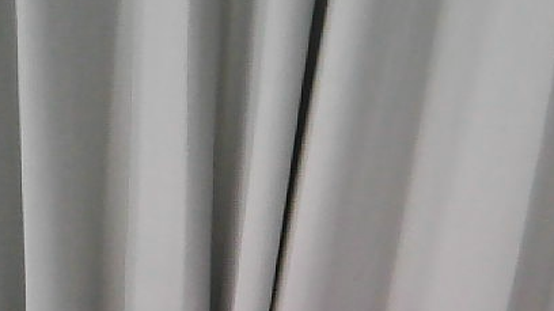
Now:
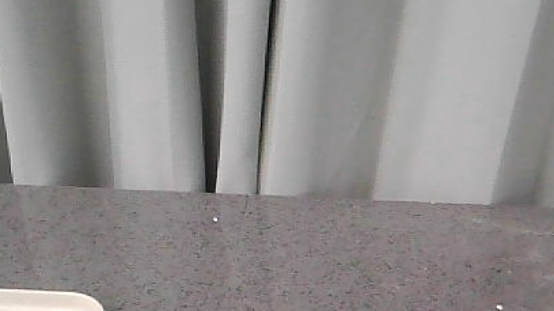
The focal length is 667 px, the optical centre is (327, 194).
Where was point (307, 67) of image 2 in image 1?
[308, 301]
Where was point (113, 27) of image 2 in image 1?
[135, 263]
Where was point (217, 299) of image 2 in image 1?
out of view
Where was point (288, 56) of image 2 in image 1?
[291, 292]
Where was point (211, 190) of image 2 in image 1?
out of view
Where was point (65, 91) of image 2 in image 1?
out of view
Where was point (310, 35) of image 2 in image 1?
[311, 275]
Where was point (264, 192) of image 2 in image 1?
out of view
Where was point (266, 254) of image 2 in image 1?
out of view
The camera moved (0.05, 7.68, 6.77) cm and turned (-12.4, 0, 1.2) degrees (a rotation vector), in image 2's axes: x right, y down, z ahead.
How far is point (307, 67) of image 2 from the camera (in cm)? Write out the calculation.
In image 1: (308, 301)
Lens distortion: small
Without the rotation = (308, 301) rotated by (12.4, 0, -1.2) degrees = (309, 156)
Parallax in y = 156 - 67 = 89 px
Pixels from centre = 156 - 194 = -38 px
Depth = (focal length × move down - pixels from centre × move ahead) / parallax = (667 × 7.68 - (-38) × 6.77) / 89 = (5122.56 - (-257.26)) / 89 = 5379.82 / 89 = 60.4 cm
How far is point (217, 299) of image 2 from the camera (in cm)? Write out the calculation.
In image 1: out of view, so can't triangulate
Estimated depth ≈ 52.0 cm
